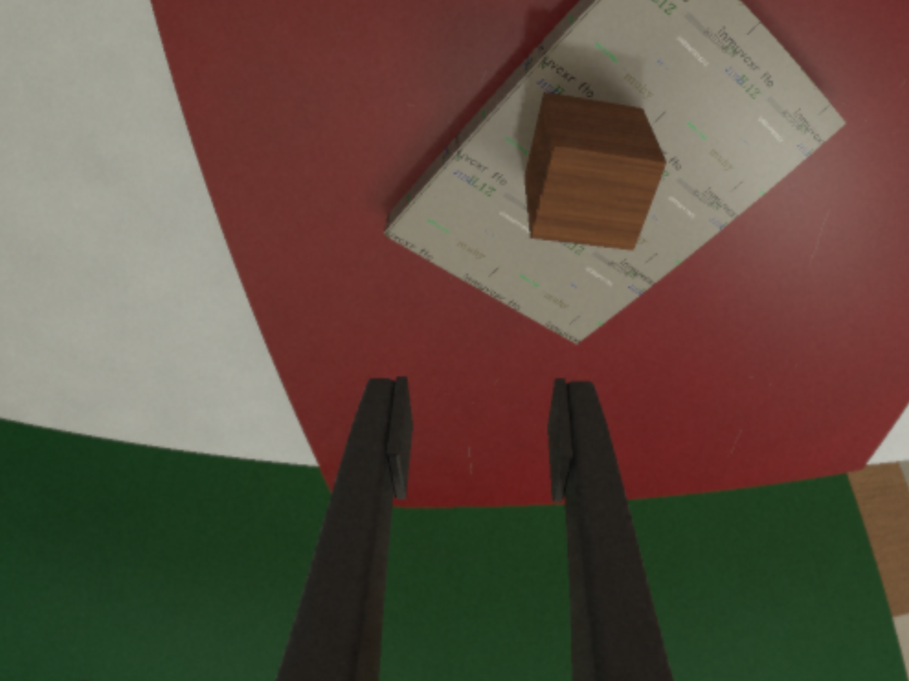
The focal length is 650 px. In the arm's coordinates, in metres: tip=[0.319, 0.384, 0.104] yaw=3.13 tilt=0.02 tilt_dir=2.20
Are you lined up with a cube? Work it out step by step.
Cube: pixel (592, 173)
Where the gripper would land: (479, 70)
Offset right in the image ≈ 0.039 m
Offset up in the image ≈ -0.014 m
Image right, in the arm's axes = (cos(yaw), sin(yaw)) = (cos(3.13), sin(3.13)) = (-1.000, 0.012)
Image up, in the arm's axes = (-sin(yaw), cos(yaw)) = (-0.012, -1.000)
Move = offset right · image right + offset up · image up = 0.039 · (-1.000, 0.012) + (-0.014) · (-0.012, -1.000) = (-0.039, 0.014) m
Target = tip + move = (0.319, 0.384) + (-0.039, 0.014) = (0.280, 0.398) m
Distance to move = √((-0.039)² + 0.014²) = 0.041 m
Lined up (within 0.02 m)? 0.041 ≥ 0.02, so no
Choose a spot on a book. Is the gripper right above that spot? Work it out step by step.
Book: pixel (693, 103)
Where the gripper would land: (479, 70)
Offset right in the image ≈ 0.086 m
Offset up in the image ≈ -0.005 m
Image right, in the arm's axes = (cos(yaw), sin(yaw)) = (cos(3.13), sin(3.13)) = (-1.000, 0.012)
Image up, in the arm's axes = (-sin(yaw), cos(yaw)) = (-0.012, -1.000)
Move = offset right · image right + offset up · image up = 0.086 · (-1.000, 0.012) + (-0.005) · (-0.012, -1.000) = (-0.086, 0.006) m
Target = tip + move = (0.319, 0.384) + (-0.086, 0.006) = (0.233, 0.390) m
Distance to move = √((-0.086)² + 0.006²) = 0.086 m
Lined up (within 0.02 m)? 0.086 ≥ 0.02, so no
